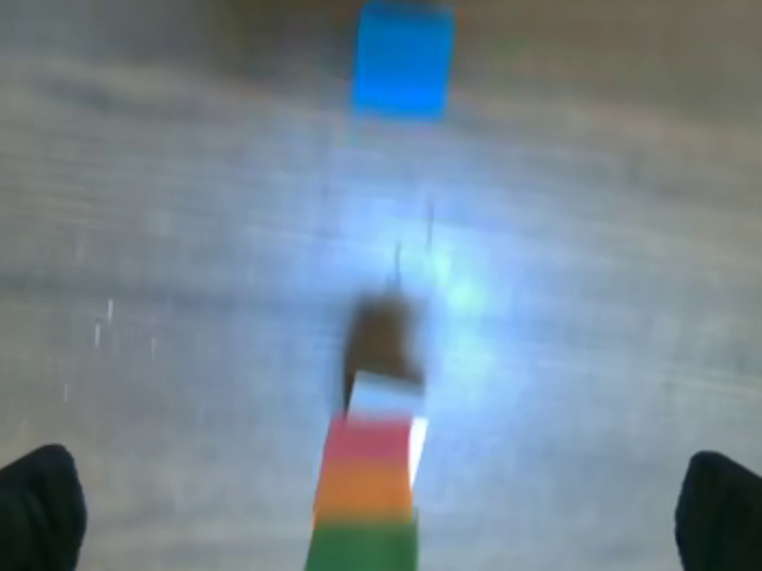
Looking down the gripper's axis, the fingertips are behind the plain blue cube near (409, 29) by 12.8 cm.
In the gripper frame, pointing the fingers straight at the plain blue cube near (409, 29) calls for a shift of 0.6 cm to the right and 4.0 cm up.
